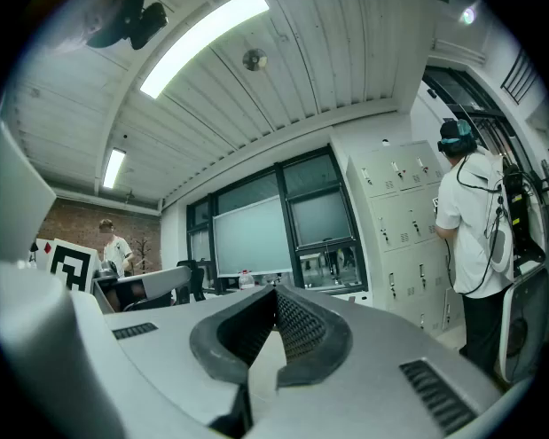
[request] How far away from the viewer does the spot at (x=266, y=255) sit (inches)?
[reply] 81.9in
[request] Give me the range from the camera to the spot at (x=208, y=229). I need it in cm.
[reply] 256.6cm
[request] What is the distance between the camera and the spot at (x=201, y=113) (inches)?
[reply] 52.2in
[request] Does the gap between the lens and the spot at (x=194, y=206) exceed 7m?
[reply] nope
